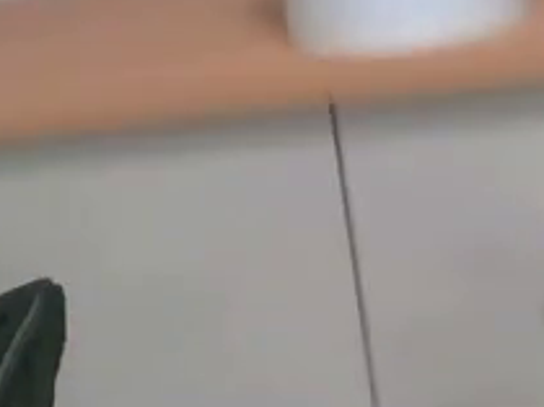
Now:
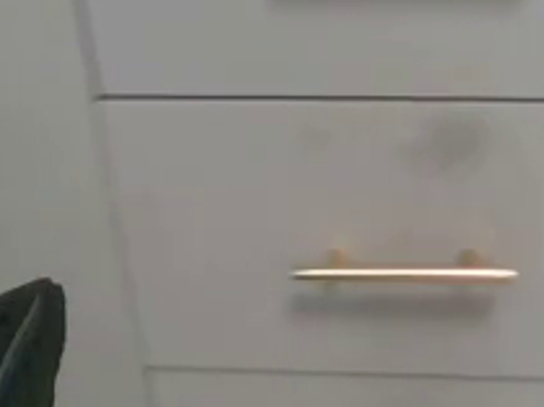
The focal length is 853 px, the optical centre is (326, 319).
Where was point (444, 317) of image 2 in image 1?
out of view
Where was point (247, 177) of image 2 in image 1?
out of view
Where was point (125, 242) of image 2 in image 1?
out of view
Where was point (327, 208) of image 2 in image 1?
out of view
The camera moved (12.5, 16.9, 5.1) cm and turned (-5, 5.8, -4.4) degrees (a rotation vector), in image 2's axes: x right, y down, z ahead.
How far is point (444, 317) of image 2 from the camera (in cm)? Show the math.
In image 1: out of view, so can't triangulate
Depth ≈ 65.2 cm
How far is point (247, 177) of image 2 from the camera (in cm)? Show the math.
In image 1: out of view, so can't triangulate
Depth ≈ 58.6 cm
